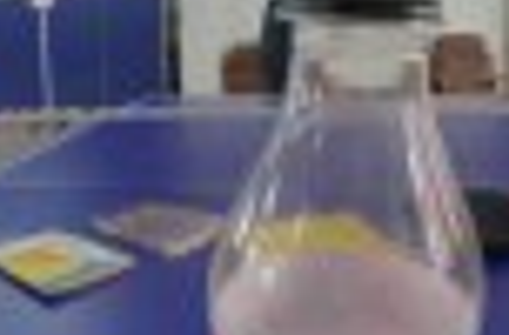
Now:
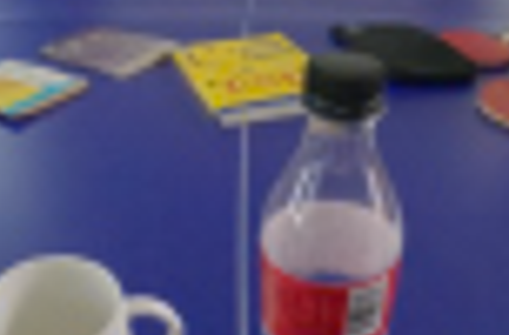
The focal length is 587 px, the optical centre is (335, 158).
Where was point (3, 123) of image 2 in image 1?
[36, 299]
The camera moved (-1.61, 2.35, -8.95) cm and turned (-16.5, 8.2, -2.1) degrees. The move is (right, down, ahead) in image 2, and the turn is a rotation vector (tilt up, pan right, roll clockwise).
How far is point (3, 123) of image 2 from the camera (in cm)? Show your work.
Same point in image 1: (36, 299)
Lens distortion: too large to triangulate
Estimated depth ≈ 67.8 cm
